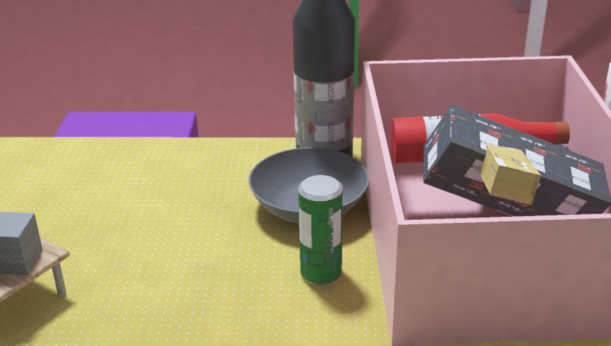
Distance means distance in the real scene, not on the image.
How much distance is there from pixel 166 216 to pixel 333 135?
0.877 feet

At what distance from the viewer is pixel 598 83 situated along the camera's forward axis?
3431 mm

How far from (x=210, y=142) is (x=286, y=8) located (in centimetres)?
292.5

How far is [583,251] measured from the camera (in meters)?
0.903

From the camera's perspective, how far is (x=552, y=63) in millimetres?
1218

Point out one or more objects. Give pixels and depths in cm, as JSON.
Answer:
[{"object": "can", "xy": [320, 229], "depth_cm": 100.9}]

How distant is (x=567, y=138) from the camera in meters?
1.117

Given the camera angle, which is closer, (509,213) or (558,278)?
(558,278)

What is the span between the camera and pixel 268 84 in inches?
136.70

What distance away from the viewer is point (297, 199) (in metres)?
1.216

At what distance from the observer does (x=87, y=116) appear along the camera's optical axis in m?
2.692

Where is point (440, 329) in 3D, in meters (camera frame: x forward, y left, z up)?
(0.955, -0.152, -0.176)

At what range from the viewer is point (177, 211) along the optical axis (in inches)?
47.29

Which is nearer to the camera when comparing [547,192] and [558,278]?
[558,278]

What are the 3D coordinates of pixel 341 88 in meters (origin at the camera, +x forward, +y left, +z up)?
(1.205, -0.052, 0.120)

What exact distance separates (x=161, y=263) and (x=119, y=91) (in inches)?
96.27

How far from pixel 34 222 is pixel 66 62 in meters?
2.835

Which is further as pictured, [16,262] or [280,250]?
[280,250]
